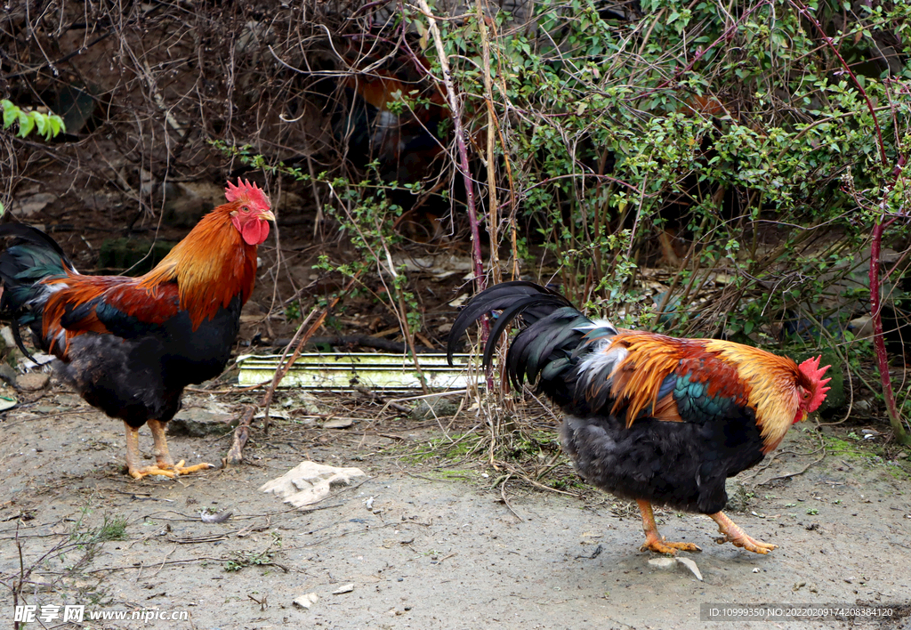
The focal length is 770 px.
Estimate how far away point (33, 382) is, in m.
6.625
